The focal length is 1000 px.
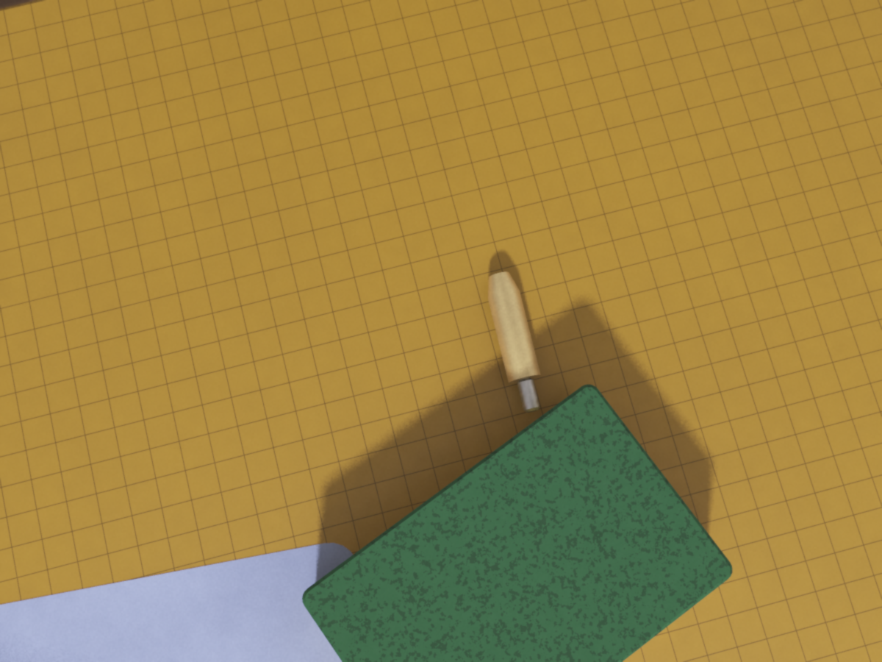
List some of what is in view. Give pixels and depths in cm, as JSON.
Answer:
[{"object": "sponge", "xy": [528, 555], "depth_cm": 29.7}]

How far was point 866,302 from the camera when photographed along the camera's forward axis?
0.344m

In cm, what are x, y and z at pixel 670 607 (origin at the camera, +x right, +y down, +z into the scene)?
(6.8, 8.1, 29.4)

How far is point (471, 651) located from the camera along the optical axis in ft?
0.956

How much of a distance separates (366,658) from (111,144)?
0.199 metres

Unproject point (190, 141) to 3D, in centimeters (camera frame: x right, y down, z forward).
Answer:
(-8.9, -6.7, 35.5)

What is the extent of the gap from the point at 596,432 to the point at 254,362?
0.388 ft

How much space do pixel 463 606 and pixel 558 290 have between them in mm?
113

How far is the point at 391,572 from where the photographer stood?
0.296m

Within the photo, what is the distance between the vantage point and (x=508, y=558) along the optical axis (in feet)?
0.973

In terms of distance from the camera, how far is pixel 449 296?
344 mm

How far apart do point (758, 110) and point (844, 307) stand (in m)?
0.077

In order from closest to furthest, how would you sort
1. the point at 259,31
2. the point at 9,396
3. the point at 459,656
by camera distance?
the point at 459,656
the point at 9,396
the point at 259,31

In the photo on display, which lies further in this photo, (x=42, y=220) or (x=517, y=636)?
(x=42, y=220)

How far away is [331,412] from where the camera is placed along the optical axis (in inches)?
13.25

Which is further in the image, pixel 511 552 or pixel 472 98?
pixel 472 98

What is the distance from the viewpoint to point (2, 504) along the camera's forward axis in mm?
331

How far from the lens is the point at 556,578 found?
296mm
